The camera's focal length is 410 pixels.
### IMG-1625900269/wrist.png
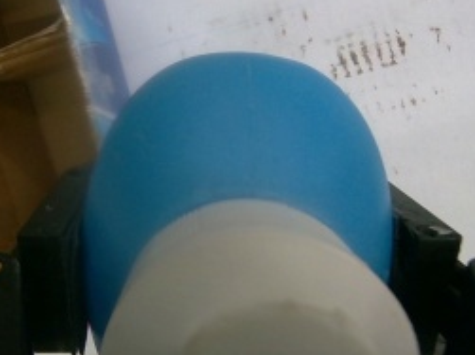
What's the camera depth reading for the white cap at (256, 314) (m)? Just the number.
0.050

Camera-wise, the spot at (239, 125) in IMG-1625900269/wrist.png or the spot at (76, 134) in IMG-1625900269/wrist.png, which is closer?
spot at (239, 125) in IMG-1625900269/wrist.png

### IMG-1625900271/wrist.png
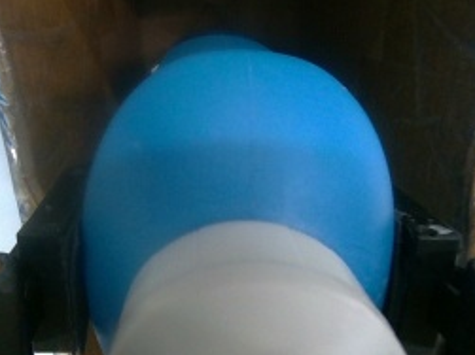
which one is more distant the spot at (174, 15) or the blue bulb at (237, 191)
spot at (174, 15)

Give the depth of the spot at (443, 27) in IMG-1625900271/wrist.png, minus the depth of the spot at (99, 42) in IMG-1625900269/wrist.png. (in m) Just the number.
-0.182

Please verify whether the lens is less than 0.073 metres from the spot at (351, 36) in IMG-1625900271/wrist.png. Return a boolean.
false

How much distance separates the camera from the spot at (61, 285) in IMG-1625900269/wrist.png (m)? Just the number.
0.072

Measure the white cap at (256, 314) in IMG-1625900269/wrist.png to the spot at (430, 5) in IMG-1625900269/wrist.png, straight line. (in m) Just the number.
0.431

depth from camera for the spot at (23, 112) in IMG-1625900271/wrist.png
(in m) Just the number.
0.080

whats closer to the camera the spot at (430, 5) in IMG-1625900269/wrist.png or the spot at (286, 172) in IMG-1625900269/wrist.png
spot at (286, 172) in IMG-1625900269/wrist.png

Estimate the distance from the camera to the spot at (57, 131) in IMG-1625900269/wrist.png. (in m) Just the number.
0.374

